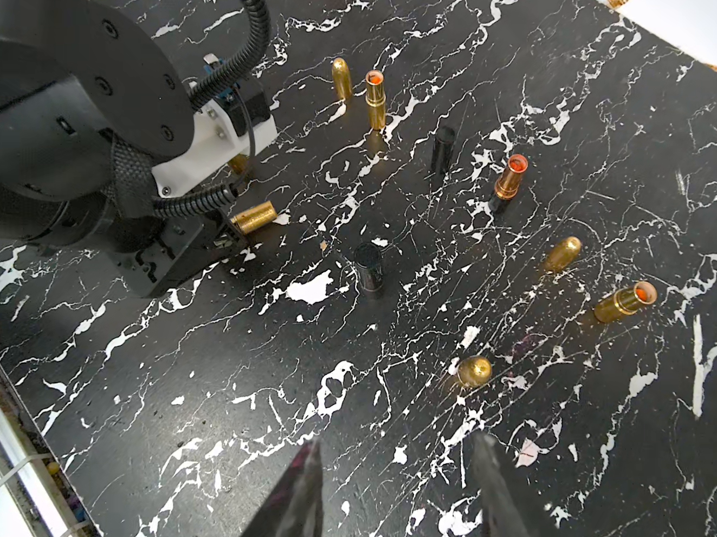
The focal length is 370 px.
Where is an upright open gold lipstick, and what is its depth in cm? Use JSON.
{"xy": [375, 97], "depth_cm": 35.0}
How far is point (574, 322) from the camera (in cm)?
31.8
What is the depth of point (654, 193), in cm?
36.3
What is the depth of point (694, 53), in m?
0.443
